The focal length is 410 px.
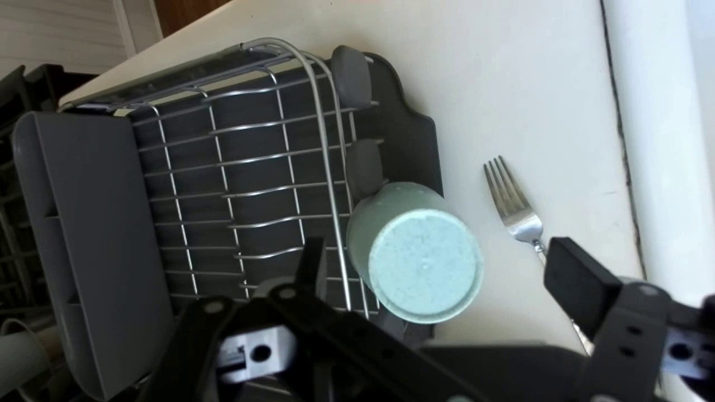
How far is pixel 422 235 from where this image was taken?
19.6cm

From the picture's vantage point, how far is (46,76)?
2.122ft

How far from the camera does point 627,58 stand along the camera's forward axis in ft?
0.933

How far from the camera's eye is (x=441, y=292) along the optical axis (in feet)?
0.648

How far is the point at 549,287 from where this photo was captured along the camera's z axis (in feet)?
0.516

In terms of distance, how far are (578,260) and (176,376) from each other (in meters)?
0.123

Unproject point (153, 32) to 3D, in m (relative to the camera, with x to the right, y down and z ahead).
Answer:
(-0.892, -0.742, 1.766)

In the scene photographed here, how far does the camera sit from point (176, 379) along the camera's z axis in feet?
0.274

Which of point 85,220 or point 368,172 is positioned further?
point 85,220

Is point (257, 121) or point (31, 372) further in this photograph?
point (31, 372)

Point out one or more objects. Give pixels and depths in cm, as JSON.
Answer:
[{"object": "cup", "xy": [425, 266], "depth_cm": 19.7}, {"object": "dish rack", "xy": [257, 179], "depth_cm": 42.6}]

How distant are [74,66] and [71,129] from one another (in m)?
1.371

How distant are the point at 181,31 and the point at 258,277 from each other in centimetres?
29.6

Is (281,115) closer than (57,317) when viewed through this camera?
Yes

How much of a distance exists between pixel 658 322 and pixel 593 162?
0.254 m

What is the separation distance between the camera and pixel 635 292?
0.114 m

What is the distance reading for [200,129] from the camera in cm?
43.8

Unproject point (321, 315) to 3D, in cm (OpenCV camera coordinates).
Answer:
(-1.0, 2.7, 10.0)
